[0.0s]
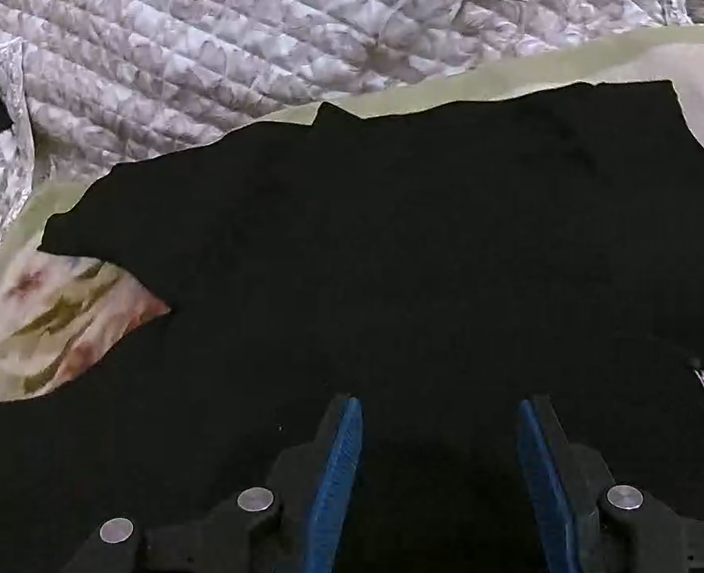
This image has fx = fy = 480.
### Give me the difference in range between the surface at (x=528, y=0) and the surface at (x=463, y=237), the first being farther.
The surface at (x=528, y=0) is 14.0 cm farther back.

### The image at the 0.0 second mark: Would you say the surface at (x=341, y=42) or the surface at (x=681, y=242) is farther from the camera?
My answer is the surface at (x=341, y=42).

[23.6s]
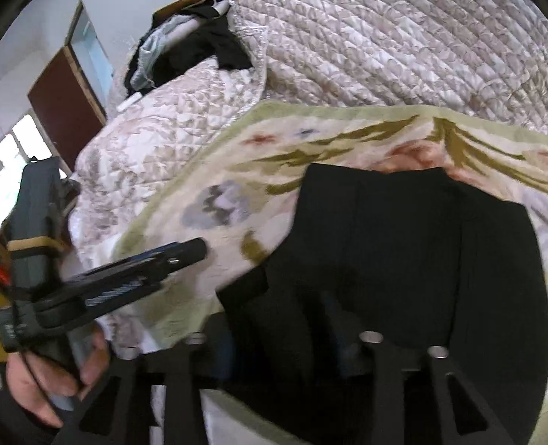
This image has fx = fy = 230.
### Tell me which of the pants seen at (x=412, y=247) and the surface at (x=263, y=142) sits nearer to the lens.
The pants seen at (x=412, y=247) are nearer.

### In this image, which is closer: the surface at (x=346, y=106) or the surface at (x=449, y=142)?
The nearer one is the surface at (x=449, y=142).

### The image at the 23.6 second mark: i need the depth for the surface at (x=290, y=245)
It's about 16.8 cm away.

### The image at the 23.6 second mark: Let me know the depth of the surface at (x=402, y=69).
It's 31.6 cm away.

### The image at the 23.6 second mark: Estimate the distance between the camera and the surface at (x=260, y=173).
Approximately 29.6 cm.

